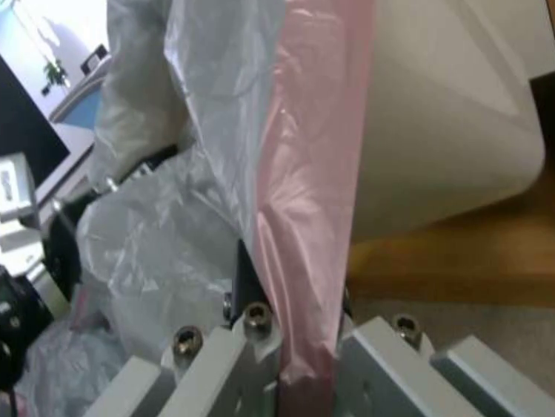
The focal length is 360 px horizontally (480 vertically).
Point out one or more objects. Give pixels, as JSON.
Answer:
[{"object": "garbage bag", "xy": [309, 145]}]

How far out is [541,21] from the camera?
0.352m

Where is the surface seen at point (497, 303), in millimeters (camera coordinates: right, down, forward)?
(337, 109, 579)

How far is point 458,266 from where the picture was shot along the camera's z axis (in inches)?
23.26

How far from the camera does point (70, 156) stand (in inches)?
174.07

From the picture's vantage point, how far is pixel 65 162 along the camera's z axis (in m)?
4.401

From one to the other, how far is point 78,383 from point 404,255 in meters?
0.698

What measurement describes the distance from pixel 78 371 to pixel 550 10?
0.902m

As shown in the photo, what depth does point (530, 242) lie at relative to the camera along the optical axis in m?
0.529

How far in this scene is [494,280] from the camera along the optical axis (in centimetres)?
55.9

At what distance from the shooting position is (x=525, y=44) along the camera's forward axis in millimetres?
369

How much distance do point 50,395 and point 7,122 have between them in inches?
173.14

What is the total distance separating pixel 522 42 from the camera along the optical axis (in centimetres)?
37.0

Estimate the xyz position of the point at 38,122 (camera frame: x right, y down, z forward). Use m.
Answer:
(-3.002, -0.811, 4.215)
